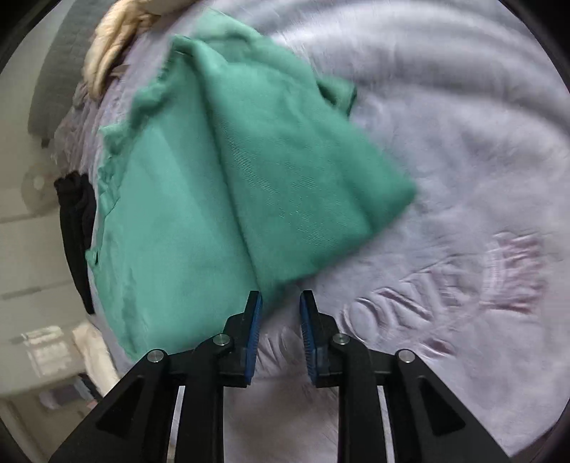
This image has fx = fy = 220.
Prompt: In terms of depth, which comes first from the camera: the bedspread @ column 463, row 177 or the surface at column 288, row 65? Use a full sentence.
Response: Of the two, the bedspread @ column 463, row 177 and the surface at column 288, row 65, the one nearest the camera is the bedspread @ column 463, row 177.

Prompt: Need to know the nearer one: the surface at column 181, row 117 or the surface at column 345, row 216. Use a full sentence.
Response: In this photo, of the surface at column 181, row 117 and the surface at column 345, row 216, the one closer to the camera is the surface at column 345, row 216.

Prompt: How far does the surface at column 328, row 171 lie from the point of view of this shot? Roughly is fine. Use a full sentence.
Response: The z-distance from the camera to the surface at column 328, row 171 is 107 millimetres.

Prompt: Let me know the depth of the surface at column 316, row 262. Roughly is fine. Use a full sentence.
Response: The distance between the lens and the surface at column 316, row 262 is 120 millimetres.

